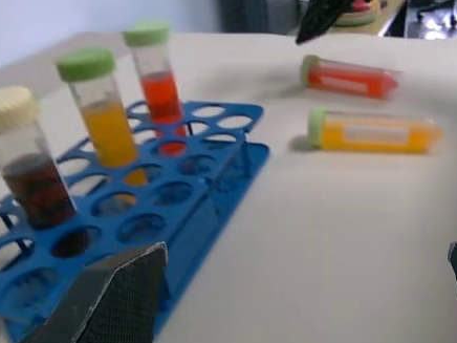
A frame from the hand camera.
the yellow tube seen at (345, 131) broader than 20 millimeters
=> Yes
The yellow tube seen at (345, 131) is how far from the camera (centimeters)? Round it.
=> Roughly 36 centimeters
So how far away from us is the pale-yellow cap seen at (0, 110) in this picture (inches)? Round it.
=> Roughly 8 inches
